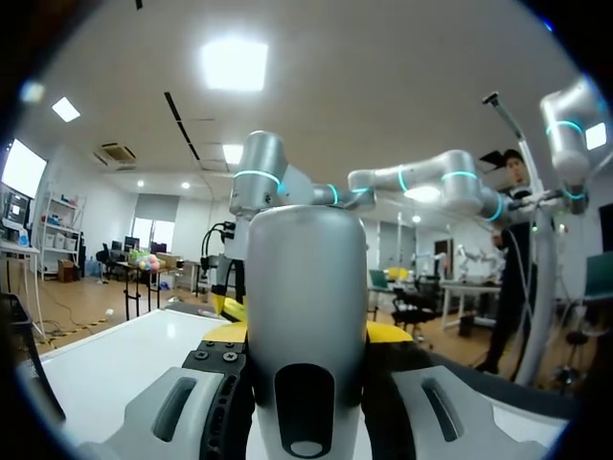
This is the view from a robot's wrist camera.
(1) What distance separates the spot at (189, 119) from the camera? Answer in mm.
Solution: Roughly 1976 mm.
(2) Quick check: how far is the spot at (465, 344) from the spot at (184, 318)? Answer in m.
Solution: Around 2.895 m.
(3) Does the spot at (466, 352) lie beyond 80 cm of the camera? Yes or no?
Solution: Yes
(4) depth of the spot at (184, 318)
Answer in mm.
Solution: About 424 mm from the camera.
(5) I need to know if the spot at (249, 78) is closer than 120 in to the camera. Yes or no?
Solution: Yes
